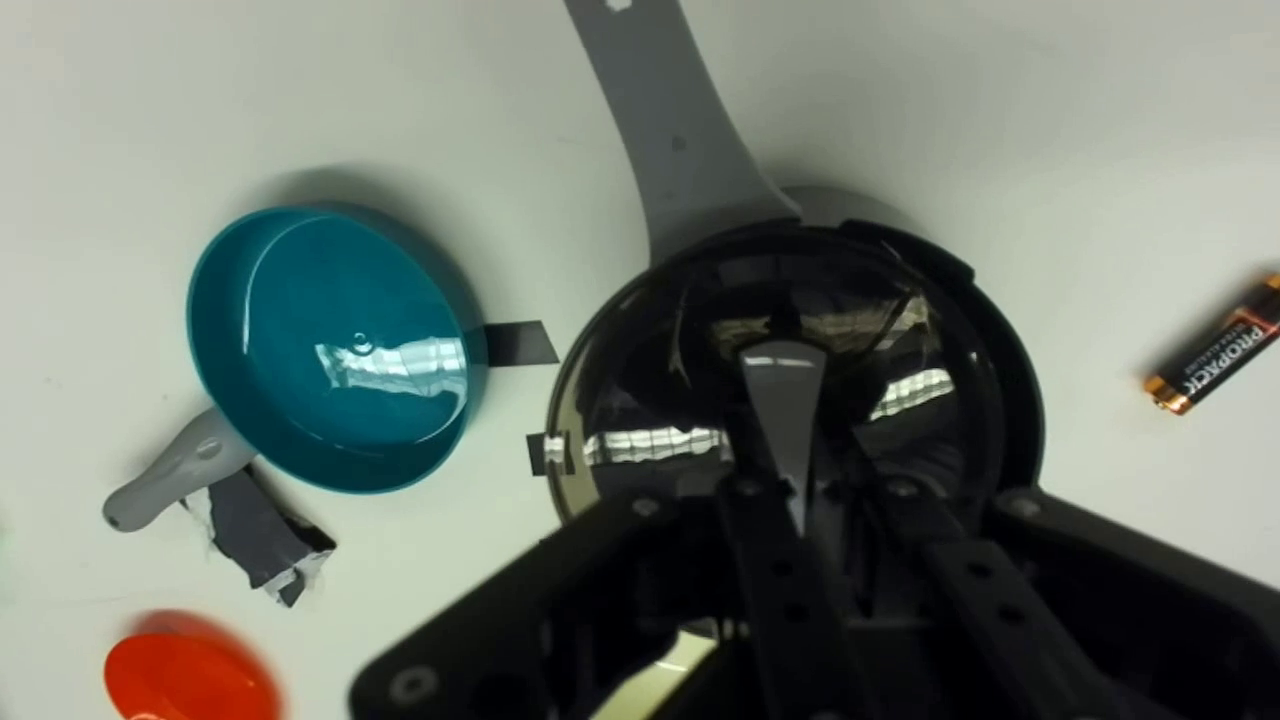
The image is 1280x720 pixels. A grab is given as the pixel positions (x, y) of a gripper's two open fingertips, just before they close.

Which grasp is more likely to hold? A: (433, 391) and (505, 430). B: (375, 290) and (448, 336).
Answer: A

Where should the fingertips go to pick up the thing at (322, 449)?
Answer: [[225, 198], [285, 271]]

